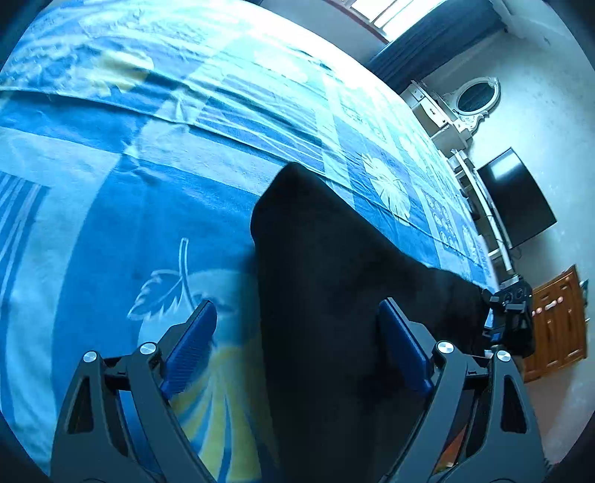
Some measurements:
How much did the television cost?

The photo can't show its price.

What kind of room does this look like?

It looks like a bedroom, with a bed taking up much of the view.

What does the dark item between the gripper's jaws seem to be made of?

Soft black fabric

Kindly provide the distance between point (401, 71) and point (382, 324). Answer in mm. Reply in plain English.

The distance of point (401, 71) from point (382, 324) is about 3324 mm.

